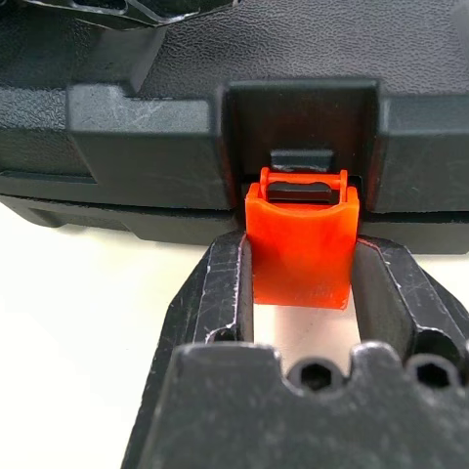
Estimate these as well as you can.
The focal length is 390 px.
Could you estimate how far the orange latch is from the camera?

approximately 8.4 cm

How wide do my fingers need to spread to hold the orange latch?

approximately 2.5 cm

